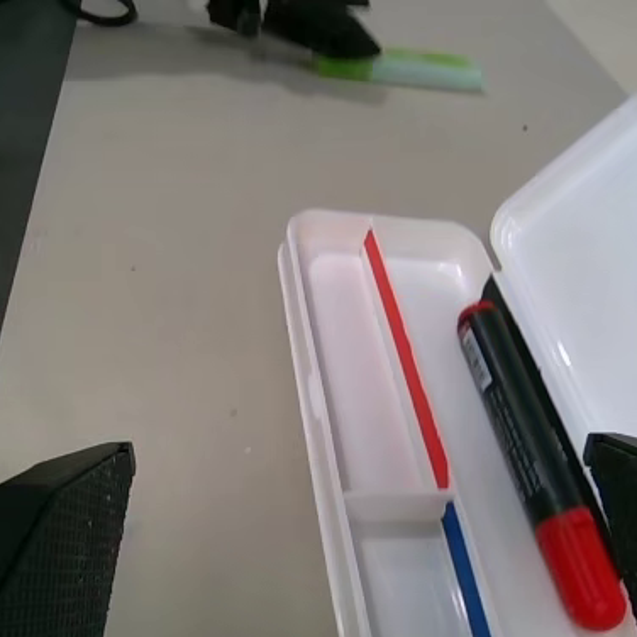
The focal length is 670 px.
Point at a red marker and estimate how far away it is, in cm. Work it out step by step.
Location: (536, 471)
Opposite edges: (474, 306), (605, 629)
Apparent size = √((605 - 474)² + (629 - 306)²) = 349 px
Actual size ≈ 12.7 cm
Depth = focal length · actual size / apparent size = 670 · 12.7 / 349 = 24.4 cm
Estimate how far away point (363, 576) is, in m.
0.204
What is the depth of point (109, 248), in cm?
28.0
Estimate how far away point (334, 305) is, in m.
0.281
